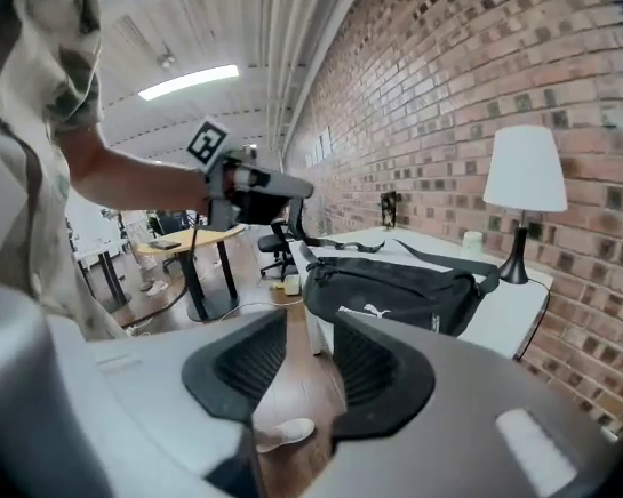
pixel column 321, row 213 camera distance:
244 cm
closer: pixel column 346, row 298 or pixel column 257, row 71:
pixel column 346, row 298
pixel column 325, row 198 distance from lens:
214 cm
closest to lens, pixel column 265, row 273 or pixel column 335, row 75:
pixel column 335, row 75
lens-to-pixel column 338, row 227 distance:
186 cm
